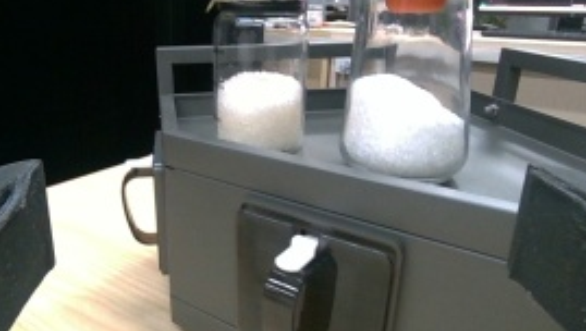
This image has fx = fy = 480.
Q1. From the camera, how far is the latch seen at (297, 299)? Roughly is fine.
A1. 192 mm

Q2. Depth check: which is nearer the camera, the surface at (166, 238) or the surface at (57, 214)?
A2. the surface at (166, 238)

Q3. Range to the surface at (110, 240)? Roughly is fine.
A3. 409 mm

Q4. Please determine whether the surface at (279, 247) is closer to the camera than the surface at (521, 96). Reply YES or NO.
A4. YES

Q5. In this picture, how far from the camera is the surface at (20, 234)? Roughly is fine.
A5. 77 mm

